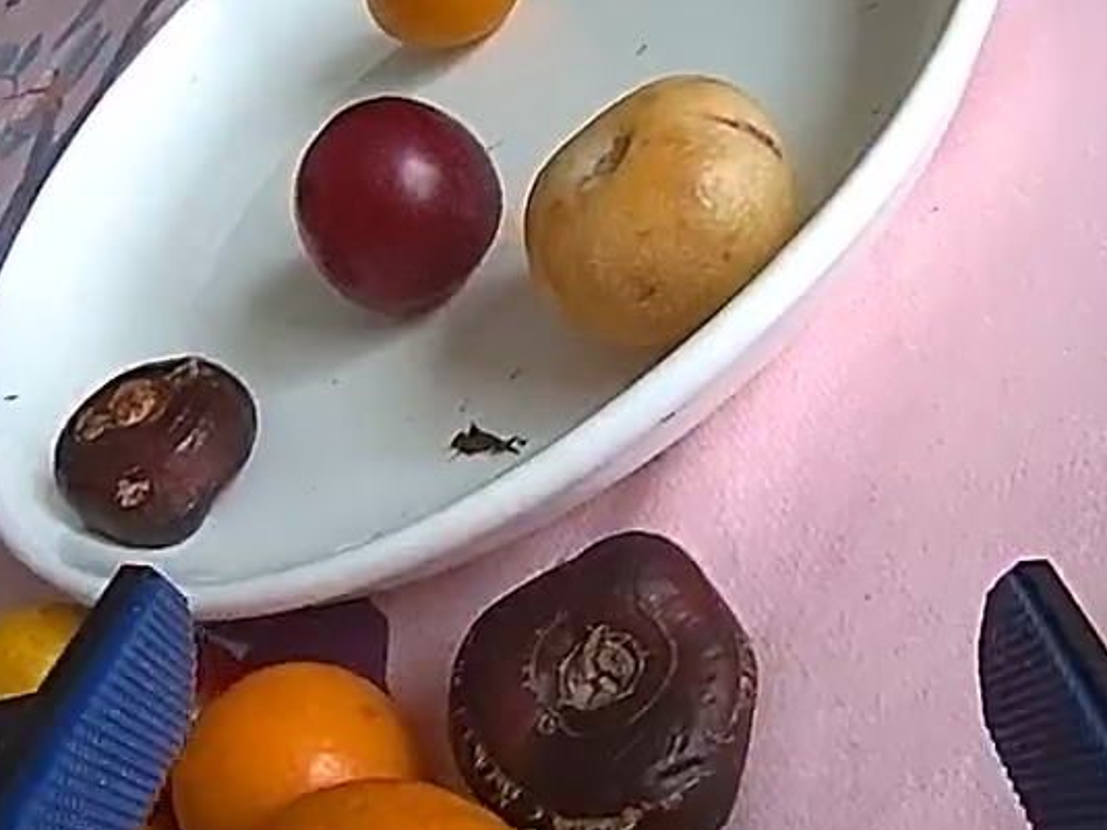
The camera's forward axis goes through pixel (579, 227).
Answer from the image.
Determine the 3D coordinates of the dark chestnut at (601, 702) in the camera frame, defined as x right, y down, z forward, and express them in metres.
(0.001, 0.057, 0.154)
